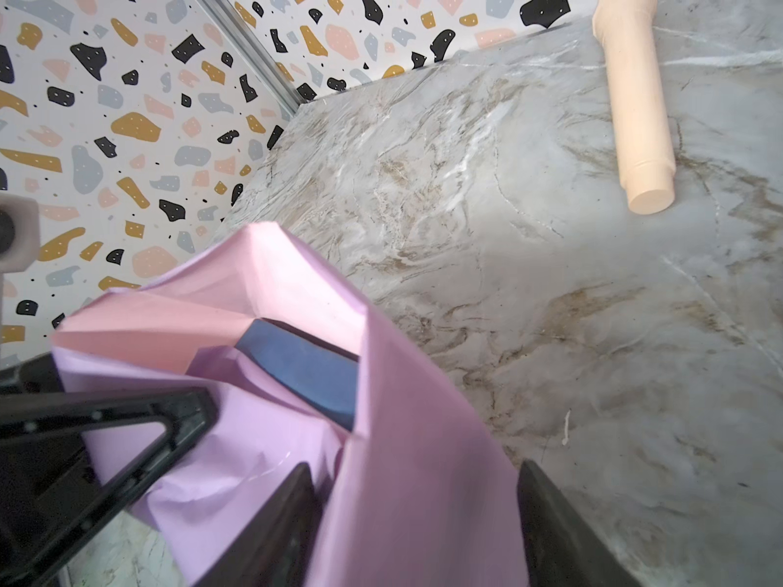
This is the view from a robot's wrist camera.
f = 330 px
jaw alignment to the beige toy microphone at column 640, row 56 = Right 7 inches; up 5 inches
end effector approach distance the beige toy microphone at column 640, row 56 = 9 inches
